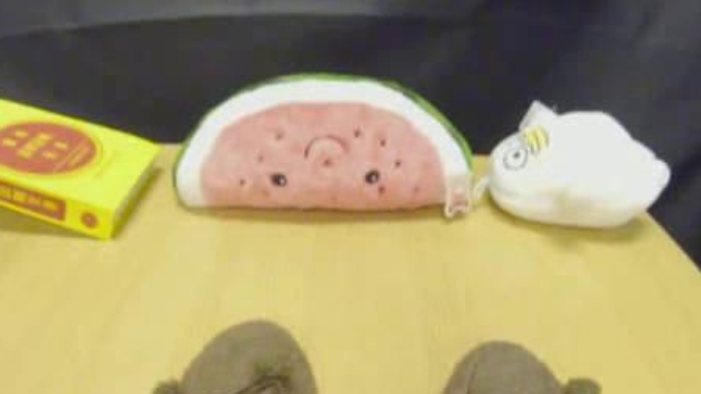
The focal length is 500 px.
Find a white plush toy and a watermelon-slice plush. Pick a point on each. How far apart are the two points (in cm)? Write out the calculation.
White plush toy: at (576, 166), depth ≈ 43.4 cm
Watermelon-slice plush: at (323, 147), depth ≈ 47.3 cm
Gap in the image plane ≈ 24.9 cm
Depth gap = 47.3 - 43.4 = 3.9 cm
Total distance = √(gap in the image plane² + depth gap²) = √(24.9² + 3.9²) = 25.2 cm
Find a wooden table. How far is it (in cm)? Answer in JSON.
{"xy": [370, 291], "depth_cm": 40.4}
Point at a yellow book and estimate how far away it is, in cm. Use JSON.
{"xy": [35, 163], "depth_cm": 48.9}
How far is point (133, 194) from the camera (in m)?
0.547
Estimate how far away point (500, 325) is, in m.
0.353
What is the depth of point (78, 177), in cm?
49.5
